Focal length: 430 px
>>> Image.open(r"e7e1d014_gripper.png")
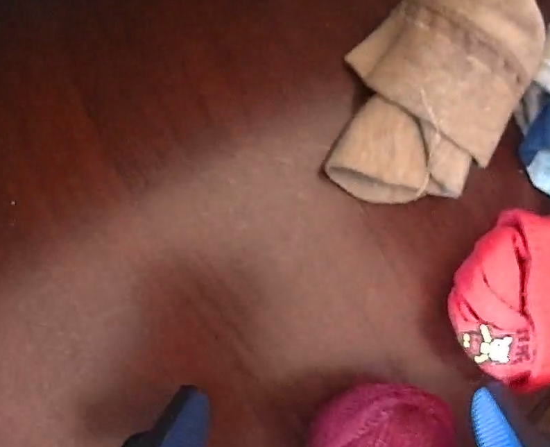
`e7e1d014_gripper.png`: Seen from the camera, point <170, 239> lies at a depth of fourteen centimetres.
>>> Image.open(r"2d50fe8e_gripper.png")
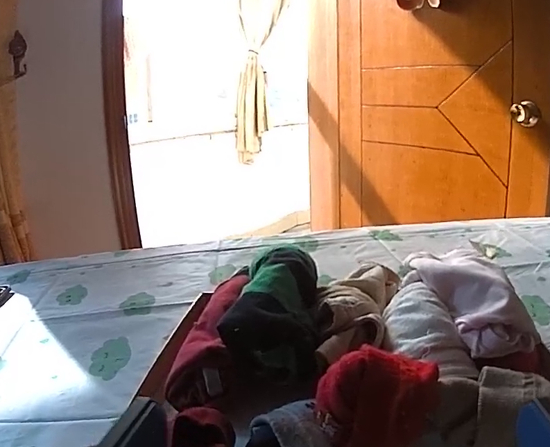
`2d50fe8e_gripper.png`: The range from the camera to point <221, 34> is two hundred seventy-six centimetres.
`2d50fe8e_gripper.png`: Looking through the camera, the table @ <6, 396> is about thirty centimetres away.
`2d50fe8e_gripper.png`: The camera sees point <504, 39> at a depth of eighty-seven centimetres.
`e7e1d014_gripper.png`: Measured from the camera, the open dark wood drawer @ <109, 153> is fourteen centimetres away.
